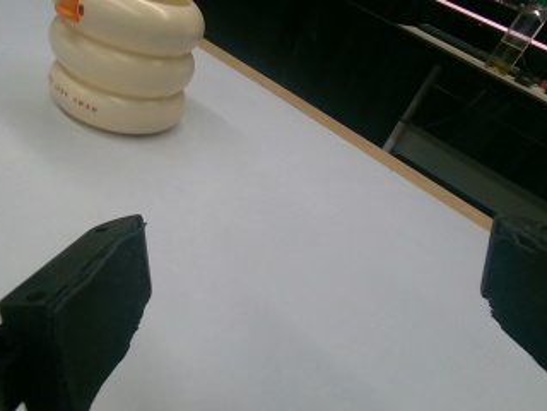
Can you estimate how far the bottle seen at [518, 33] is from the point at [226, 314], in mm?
Around 1277 millimetres.

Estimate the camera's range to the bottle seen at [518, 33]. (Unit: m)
1.068 metres from the camera.

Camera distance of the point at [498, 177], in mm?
The point at [498, 177] sits about 1569 millimetres away.

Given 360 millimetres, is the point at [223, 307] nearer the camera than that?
yes

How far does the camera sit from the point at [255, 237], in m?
0.255 metres, roughly.

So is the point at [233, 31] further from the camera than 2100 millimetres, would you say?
no

